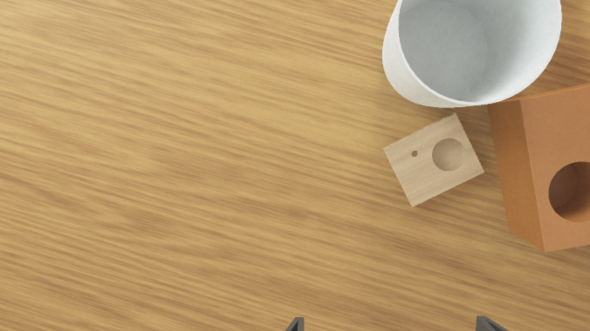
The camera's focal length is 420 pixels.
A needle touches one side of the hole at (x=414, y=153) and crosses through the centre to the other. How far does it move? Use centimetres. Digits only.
0.6

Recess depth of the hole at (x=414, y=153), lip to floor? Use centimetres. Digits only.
0.4

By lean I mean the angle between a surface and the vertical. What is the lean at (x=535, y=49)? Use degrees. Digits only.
0

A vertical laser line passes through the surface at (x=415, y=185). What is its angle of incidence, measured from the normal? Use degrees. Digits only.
0

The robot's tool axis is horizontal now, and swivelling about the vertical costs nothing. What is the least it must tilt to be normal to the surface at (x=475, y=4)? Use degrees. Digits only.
4

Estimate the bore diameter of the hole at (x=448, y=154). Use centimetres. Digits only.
2.8

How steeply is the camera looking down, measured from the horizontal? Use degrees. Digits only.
82

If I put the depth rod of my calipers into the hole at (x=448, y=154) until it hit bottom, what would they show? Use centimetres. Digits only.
1.0

